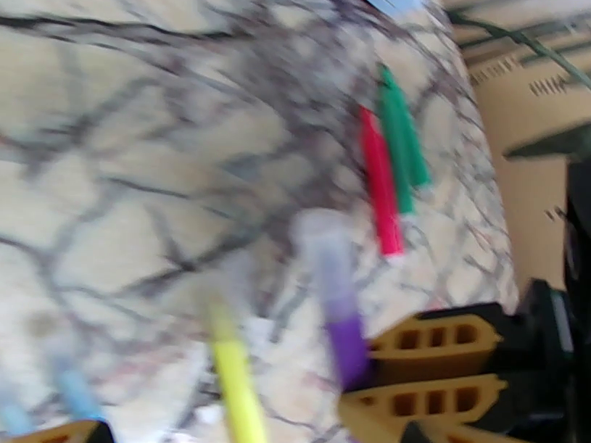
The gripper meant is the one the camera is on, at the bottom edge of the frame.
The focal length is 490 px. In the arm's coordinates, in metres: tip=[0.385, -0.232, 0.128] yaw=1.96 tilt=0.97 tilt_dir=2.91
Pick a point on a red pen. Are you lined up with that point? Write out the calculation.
Red pen: at (374, 145)
Where the gripper would land if it went straight down: (44, 374)
Offset right in the image: about 0.235 m
Offset up in the image: about 0.160 m
Image right, in the arm's axes = (cos(yaw), sin(yaw)) = (cos(1.96), sin(1.96)) = (-0.379, 0.925)
Image up, in the arm's axes = (-sin(yaw), cos(yaw)) = (-0.925, -0.379)
Move = offset right * image right + offset up * image up = 0.235 * (-0.379, 0.925) + 0.160 * (-0.925, -0.379) = (-0.237, 0.157) m
Target = tip + move = (0.385, -0.232) + (-0.237, 0.157) = (0.148, -0.075) m
Length of the move = sqrt((-0.237)^2 + 0.157^2) = 0.284 m
Lined up (within 0.02 m)? 0.284 >= 0.02, so no
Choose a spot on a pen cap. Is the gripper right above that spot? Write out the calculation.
Pen cap: at (319, 230)
Where the gripper would land if it went straight down: (44, 374)
Offset right in the image: about 0.045 m
Offset up in the image: about 0.051 m
Image right, in the arm's axes = (cos(yaw), sin(yaw)) = (cos(1.96), sin(1.96)) = (-0.379, 0.925)
Image up, in the arm's axes = (-sin(yaw), cos(yaw)) = (-0.925, -0.379)
Move = offset right * image right + offset up * image up = 0.045 * (-0.379, 0.925) + 0.051 * (-0.925, -0.379) = (-0.064, 0.022) m
Target = tip + move = (0.385, -0.232) + (-0.064, 0.022) = (0.321, -0.210) m
Length of the move = sqrt((-0.064)^2 + 0.022^2) = 0.068 m
Lined up (within 0.02 m)? 0.068 >= 0.02, so no
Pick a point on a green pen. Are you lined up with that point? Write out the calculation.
Green pen: at (419, 178)
Where the gripper would land if it went straight down: (44, 374)
Offset right in the image: about 0.308 m
Offset up in the image: about 0.149 m
Image right, in the arm's axes = (cos(yaw), sin(yaw)) = (cos(1.96), sin(1.96)) = (-0.379, 0.925)
Image up, in the arm's axes = (-sin(yaw), cos(yaw)) = (-0.925, -0.379)
Move = offset right * image right + offset up * image up = 0.308 * (-0.379, 0.925) + 0.149 * (-0.925, -0.379) = (-0.255, 0.228) m
Target = tip + move = (0.385, -0.232) + (-0.255, 0.228) = (0.130, -0.004) m
Length of the move = sqrt((-0.255)^2 + 0.228^2) = 0.342 m
Lined up (within 0.02 m)? 0.342 >= 0.02, so no
